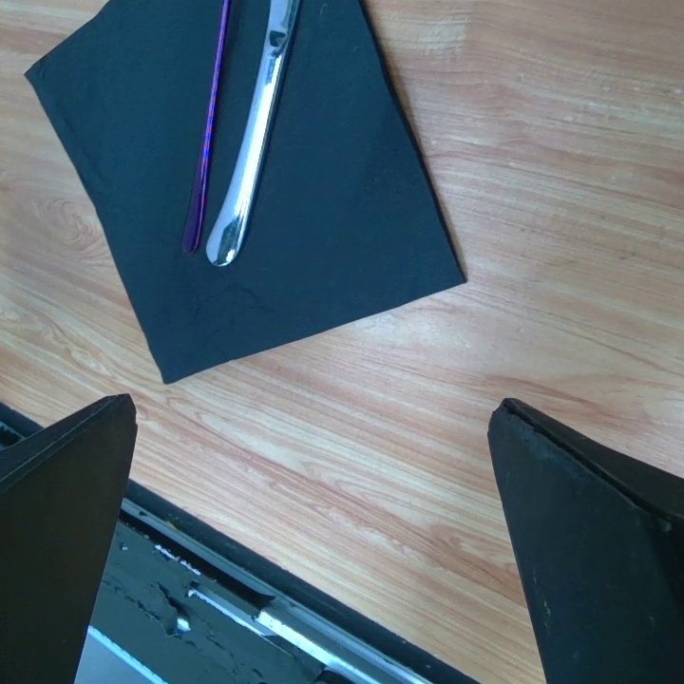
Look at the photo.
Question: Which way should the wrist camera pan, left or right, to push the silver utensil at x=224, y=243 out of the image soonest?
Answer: right

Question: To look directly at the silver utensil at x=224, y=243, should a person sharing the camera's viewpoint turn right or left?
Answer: left

